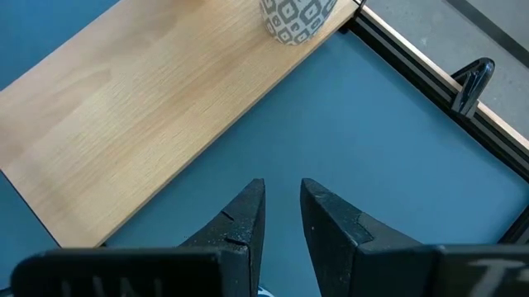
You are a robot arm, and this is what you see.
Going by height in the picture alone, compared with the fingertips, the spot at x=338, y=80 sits higher.
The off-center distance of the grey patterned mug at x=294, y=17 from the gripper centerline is 1.7 cm right.
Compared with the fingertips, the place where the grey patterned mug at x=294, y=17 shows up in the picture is higher.
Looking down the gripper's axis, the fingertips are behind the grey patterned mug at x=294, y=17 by 17.6 cm.
